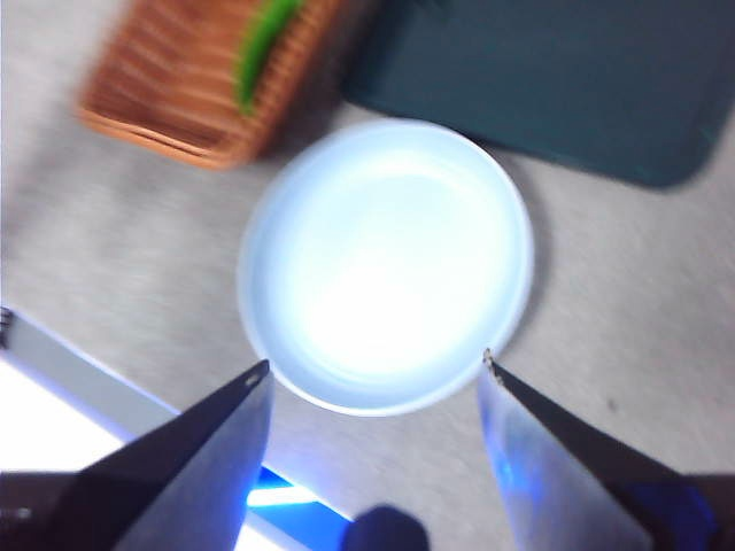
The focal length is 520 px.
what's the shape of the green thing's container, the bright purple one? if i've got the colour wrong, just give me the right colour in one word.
brown

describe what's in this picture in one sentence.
a robot gripper is over a pale round dish on a greyish surface, with a brown basket holding something green and a dark tray nearby.

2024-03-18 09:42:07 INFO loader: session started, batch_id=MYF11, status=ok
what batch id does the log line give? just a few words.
the batch id is MYF11

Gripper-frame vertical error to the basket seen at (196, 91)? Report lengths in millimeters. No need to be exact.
57 millimeters up

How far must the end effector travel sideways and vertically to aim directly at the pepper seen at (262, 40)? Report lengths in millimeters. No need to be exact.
88 millimeters to the left / 95 millimeters up

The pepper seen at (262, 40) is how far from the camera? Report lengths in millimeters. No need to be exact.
404 millimeters

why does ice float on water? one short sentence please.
ice is less dense than liquid water.

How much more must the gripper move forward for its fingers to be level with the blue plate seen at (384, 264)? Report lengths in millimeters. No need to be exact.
226 millimeters

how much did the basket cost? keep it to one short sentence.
i can't tell its price from a photo.

